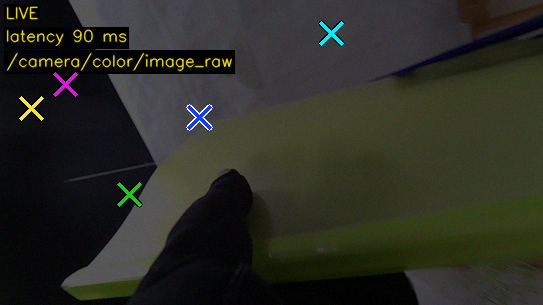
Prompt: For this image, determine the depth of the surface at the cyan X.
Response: 51 cm

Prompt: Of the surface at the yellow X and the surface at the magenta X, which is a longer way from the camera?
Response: the surface at the magenta X

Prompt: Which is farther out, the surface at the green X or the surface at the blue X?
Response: the surface at the green X

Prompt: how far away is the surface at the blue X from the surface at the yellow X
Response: 193 cm

